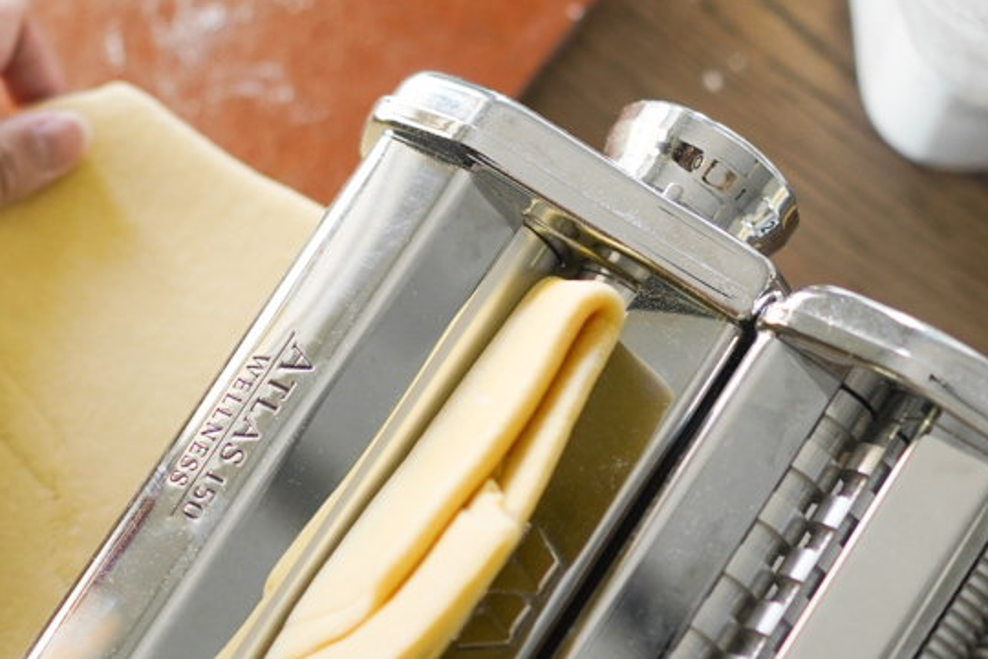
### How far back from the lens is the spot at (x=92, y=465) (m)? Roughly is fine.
Approx. 0.51m.

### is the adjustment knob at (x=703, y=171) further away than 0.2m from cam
Yes.

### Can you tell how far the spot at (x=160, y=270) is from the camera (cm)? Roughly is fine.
Approx. 53cm.

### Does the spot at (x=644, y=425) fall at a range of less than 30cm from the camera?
No.

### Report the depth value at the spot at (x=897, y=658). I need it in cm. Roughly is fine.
Approx. 36cm.

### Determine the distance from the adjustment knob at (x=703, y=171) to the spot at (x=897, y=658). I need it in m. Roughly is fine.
Approx. 0.12m.

